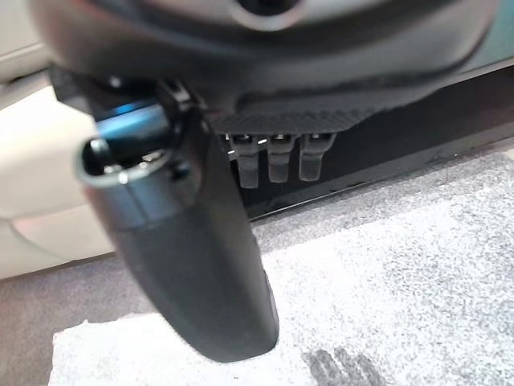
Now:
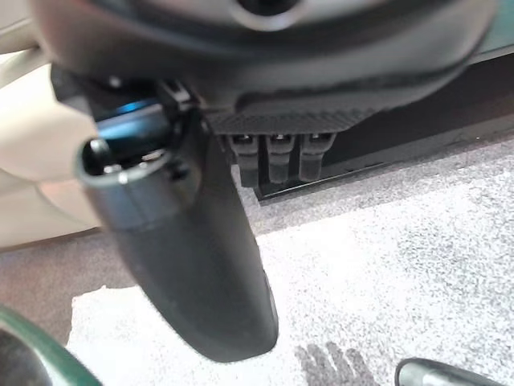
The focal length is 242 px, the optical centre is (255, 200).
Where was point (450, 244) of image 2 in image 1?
[435, 263]
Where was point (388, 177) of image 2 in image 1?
[370, 196]
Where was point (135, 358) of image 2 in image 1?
out of view
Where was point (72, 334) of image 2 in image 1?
[53, 375]
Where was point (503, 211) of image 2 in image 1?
[486, 228]
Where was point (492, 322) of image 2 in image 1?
[482, 346]
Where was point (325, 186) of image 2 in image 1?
[310, 206]
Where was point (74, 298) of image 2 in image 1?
[55, 334]
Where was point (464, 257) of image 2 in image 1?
[450, 277]
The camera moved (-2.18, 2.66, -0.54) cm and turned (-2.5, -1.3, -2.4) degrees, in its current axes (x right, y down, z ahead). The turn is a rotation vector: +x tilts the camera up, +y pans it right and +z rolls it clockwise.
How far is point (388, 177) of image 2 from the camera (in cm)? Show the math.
Same point in image 1: (370, 196)
Lens distortion: small
Without the rotation = (370, 196) rotated by (2.5, 1.3, 2.4) degrees = (377, 190)
Parallax in y = 190 - 177 = 13 px
Pixels from centre = 190 - 200 = -10 px
Depth = (focal length * move down - pixels from centre * move ahead) / parallax = (242 * 2.66 - (-10) * (-0.54)) / 13 = (643.72 - 5.4) / 13 = 638.32 / 13 = 49.1 cm
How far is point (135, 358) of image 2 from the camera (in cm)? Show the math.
Same point in image 1: out of view, so can't triangulate
Depth ≈ 42.3 cm
